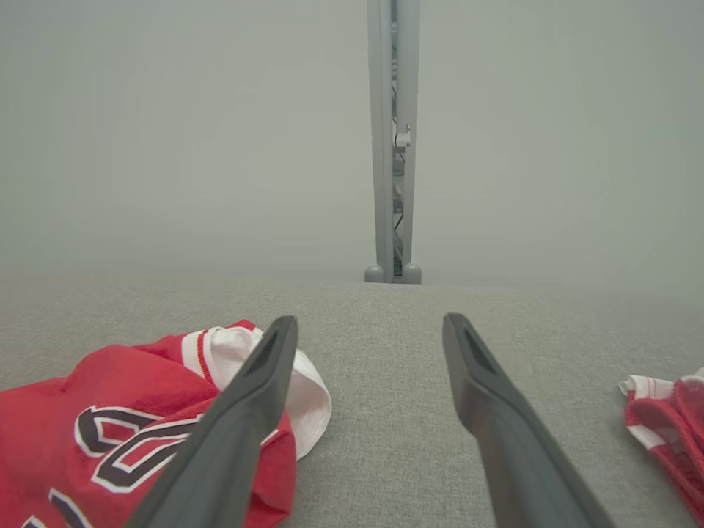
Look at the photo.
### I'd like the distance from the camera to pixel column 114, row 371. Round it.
around 0.19 metres

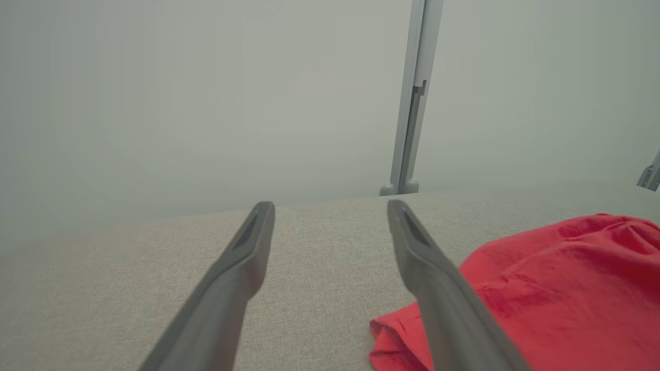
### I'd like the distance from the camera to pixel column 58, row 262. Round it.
around 0.32 metres

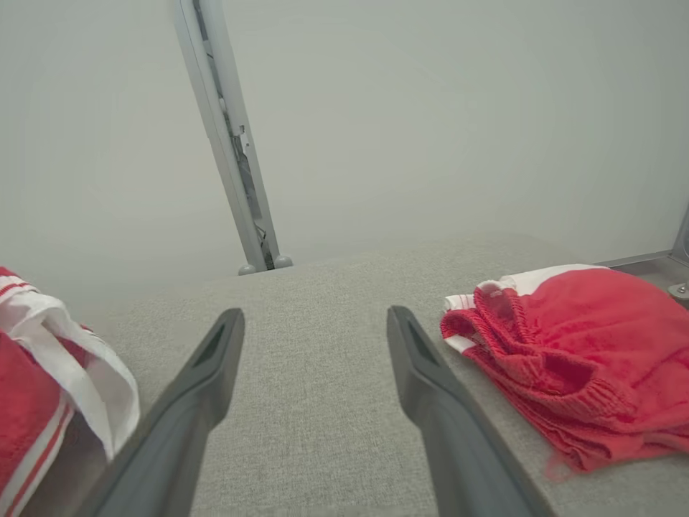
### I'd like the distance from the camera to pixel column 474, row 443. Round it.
around 0.07 metres

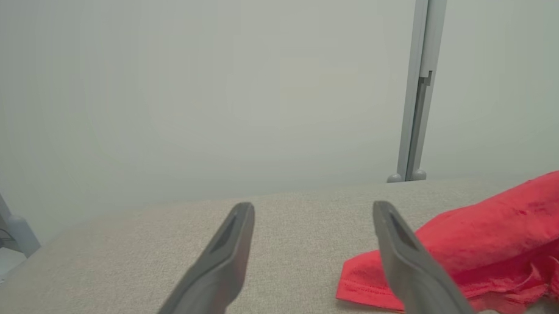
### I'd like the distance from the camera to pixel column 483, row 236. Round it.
around 0.23 metres

